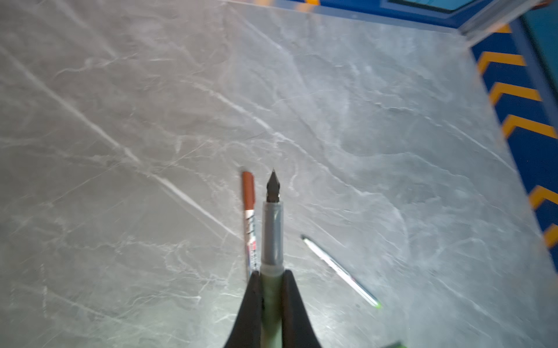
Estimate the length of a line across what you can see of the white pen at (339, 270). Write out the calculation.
Actual size ≈ 14.2 cm
Endpoints: (301, 235), (380, 307)
Size in pixels = √((380 - 301)² + (307 - 235)²) = 107 px
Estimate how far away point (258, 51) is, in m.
0.28
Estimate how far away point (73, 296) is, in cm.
17.0
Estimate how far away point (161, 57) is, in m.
0.24
